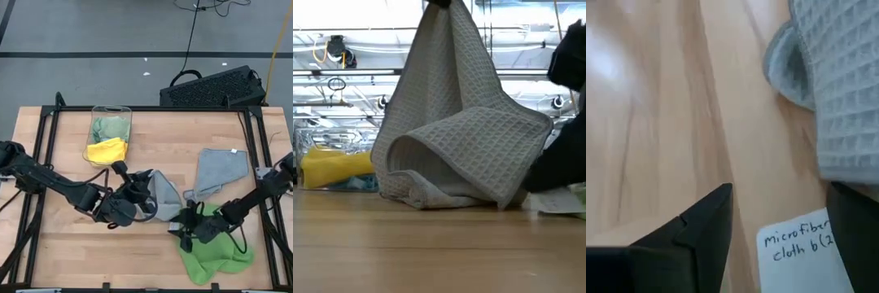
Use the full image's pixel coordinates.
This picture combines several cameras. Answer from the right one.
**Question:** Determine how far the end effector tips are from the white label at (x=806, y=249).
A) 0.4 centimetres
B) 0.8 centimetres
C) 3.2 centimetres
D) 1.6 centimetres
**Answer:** C)

